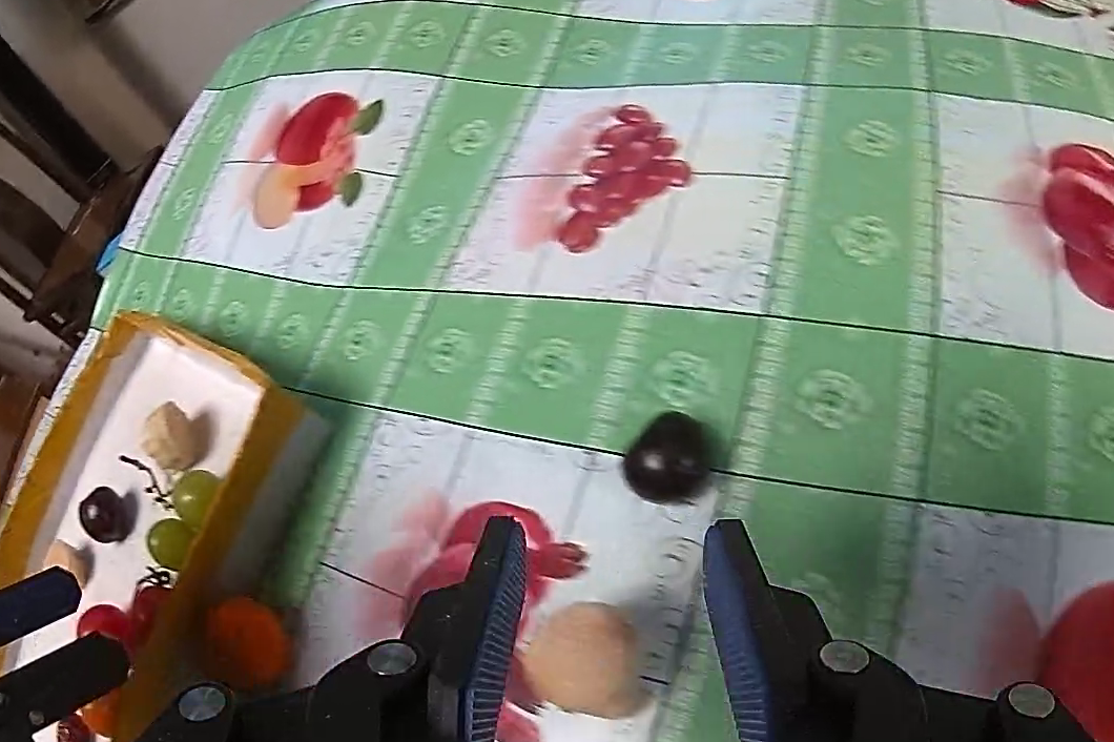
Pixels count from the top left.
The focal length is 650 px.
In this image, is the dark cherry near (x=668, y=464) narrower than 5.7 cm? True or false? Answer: true
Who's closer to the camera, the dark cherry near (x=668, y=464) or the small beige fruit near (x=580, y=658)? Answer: the small beige fruit
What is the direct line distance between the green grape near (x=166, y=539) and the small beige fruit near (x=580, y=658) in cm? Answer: 19.6 cm
